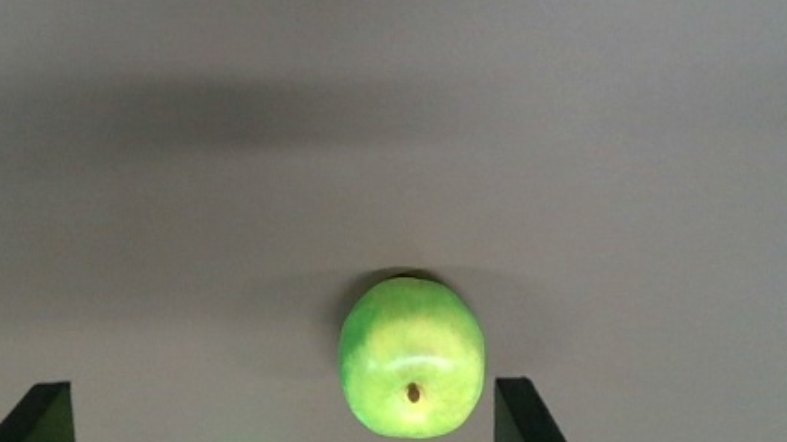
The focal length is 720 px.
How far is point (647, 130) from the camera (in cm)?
36.5
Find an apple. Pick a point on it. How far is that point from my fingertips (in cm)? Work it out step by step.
Where the fingertips would meet: at (284, 393), depth ≈ 16.4 cm
Apple: at (412, 356), depth ≈ 36.0 cm
Ahead = object depth − fingertip depth = 36.0 − 16.4 = 19.6 cm
Right of the fingertips ≈ 5.2 cm
Down from the fingertips ≈ 5.3 cm
Distance = √(ahead² + right² + down²) = √(19.6² + 5.2² + 5.3²) = 21.0 cm
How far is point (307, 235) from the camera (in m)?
0.402
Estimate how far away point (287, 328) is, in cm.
43.3
